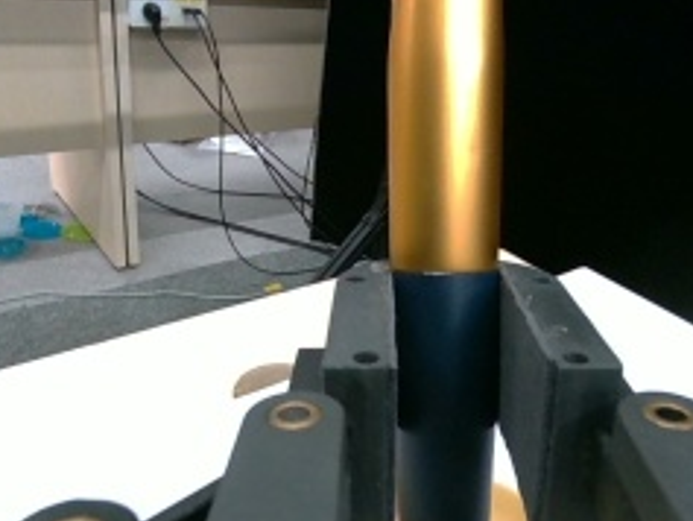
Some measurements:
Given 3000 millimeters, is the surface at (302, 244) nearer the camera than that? Yes
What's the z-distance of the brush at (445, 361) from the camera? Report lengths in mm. 90 millimeters
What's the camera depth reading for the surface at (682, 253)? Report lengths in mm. 873 millimeters
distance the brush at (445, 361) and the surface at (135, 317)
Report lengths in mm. 1563 millimeters
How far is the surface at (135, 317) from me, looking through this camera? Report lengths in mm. 1561 millimeters
